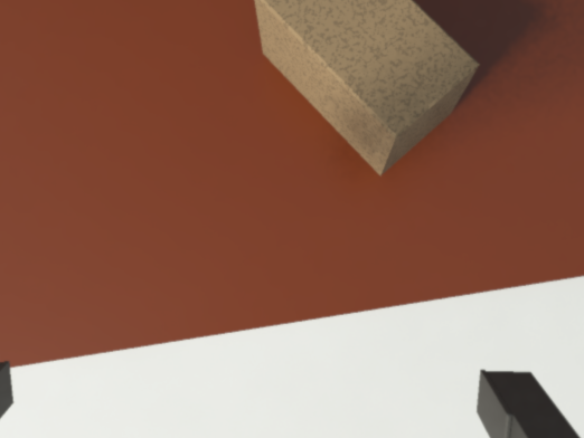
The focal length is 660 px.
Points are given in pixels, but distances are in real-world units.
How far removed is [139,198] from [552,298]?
5.94 inches

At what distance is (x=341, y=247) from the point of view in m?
0.234

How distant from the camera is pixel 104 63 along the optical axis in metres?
0.251

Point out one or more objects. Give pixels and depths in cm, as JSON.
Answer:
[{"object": "box", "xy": [361, 55], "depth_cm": 20.2}]

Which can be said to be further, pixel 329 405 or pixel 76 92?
pixel 76 92

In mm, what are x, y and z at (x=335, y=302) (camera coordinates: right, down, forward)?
(15, 29, 230)

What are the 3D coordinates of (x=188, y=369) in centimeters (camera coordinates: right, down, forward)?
(-3.6, 5.3, 22.9)

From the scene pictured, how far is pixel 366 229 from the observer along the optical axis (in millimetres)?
235

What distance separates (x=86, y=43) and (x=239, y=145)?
0.073 m

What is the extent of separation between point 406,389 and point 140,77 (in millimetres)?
150

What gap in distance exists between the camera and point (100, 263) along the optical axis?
235 mm

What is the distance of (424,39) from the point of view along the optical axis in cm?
20.2

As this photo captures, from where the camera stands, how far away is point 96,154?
9.59 inches

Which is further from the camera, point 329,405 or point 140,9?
point 140,9

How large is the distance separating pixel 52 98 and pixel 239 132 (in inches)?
2.87

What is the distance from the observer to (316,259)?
234 millimetres

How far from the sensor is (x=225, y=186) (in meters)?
0.240
